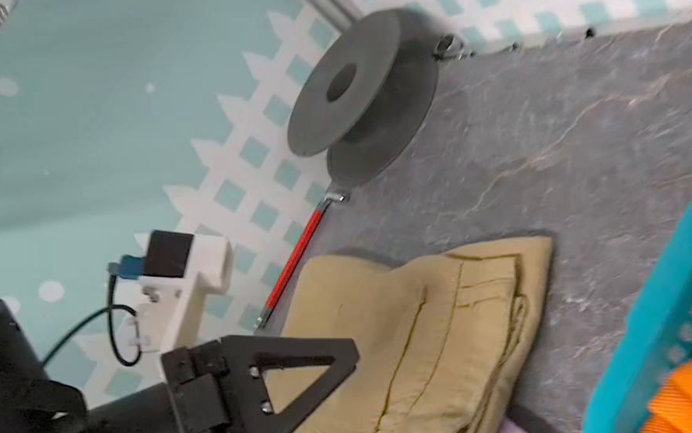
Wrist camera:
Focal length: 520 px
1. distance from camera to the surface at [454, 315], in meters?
The camera is 0.415 m from the surface at [454, 315].
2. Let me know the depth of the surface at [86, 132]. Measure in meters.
Maybe 0.667 m.
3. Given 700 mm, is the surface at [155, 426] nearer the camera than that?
yep
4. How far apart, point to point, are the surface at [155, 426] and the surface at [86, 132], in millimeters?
Best guess: 427 mm.
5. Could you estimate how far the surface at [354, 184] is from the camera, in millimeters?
Somewhere near 695 mm.
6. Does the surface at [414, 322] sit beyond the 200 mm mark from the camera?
yep
